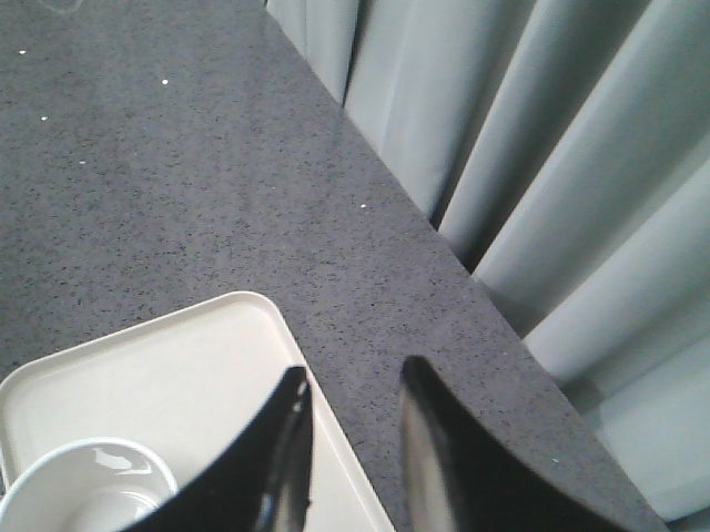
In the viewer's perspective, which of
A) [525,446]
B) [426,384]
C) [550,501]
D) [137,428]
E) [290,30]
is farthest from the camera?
[290,30]

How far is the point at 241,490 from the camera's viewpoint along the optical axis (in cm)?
7.0

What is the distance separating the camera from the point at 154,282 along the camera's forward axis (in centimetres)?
48.6

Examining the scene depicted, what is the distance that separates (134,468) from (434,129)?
1.282 feet

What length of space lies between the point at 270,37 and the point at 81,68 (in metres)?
0.239

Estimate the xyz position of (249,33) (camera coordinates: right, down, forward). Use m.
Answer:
(-0.137, -0.293, 0.734)

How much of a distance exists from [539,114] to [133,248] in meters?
0.376

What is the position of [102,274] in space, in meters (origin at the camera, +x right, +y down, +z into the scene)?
(-0.218, 0.018, 0.481)

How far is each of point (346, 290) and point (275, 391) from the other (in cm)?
42.0

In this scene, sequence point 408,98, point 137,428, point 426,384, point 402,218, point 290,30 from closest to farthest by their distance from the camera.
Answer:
point 426,384 < point 137,428 < point 408,98 < point 402,218 < point 290,30

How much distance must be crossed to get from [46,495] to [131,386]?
11.1cm

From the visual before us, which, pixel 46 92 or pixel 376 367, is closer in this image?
pixel 376 367

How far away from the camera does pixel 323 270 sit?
1.730 feet

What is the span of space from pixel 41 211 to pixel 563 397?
1.657 feet

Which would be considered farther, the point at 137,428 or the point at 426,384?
the point at 137,428

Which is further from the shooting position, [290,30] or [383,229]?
[290,30]

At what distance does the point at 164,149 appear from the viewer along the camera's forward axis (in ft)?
1.914

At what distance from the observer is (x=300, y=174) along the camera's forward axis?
0.598m

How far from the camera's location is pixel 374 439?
0.436m

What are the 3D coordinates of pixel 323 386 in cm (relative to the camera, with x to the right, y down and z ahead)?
(-2.3, 11.1, 45.5)

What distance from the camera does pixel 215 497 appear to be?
0.224 ft

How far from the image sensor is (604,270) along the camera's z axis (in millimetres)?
425

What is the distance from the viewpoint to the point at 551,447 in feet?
1.522
